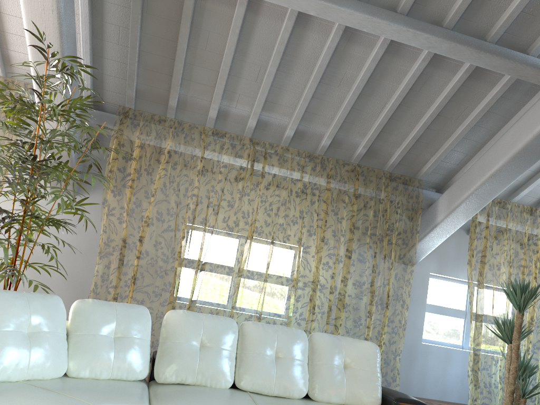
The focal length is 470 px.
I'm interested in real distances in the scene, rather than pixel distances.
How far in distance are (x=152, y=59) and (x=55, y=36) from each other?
100 cm

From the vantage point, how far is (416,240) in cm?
1070

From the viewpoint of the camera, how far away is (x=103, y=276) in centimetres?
1044

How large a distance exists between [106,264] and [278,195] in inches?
166

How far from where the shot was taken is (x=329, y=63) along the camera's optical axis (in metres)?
4.39

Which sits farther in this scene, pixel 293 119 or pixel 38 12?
pixel 293 119

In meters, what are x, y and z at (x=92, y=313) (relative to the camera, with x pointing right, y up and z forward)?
(-1.01, -0.63, 2.65)

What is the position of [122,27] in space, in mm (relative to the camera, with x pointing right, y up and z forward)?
(-1330, 1577, 4205)

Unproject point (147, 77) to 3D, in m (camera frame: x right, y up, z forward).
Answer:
(-1.22, 1.24, 4.66)

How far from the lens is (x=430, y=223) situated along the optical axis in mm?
5540

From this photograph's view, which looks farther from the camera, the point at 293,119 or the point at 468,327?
the point at 468,327

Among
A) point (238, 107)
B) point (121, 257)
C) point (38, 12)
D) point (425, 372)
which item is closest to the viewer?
point (38, 12)

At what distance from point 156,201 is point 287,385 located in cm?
847

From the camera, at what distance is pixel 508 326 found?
14.2 feet

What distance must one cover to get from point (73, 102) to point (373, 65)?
261cm

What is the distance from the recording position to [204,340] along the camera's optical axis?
9.32ft

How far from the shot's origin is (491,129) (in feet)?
16.3

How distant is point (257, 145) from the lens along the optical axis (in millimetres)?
11140

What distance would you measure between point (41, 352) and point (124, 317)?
51 cm

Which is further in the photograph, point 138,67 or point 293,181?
point 293,181

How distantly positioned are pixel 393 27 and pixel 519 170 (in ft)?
6.57

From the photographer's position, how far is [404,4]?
12.5ft

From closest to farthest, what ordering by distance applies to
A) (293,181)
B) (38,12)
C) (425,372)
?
(38,12), (425,372), (293,181)
